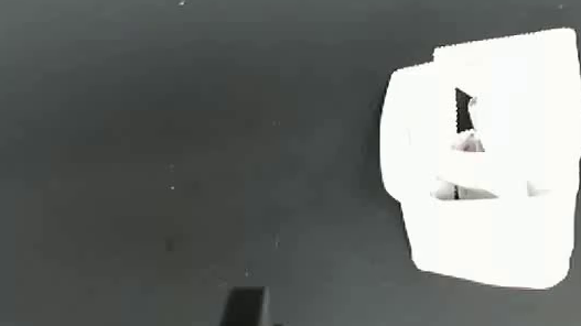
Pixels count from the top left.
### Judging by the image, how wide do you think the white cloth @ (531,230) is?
Approx. 12.8 centimetres.

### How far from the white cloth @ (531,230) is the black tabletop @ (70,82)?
Approx. 27.1 centimetres.

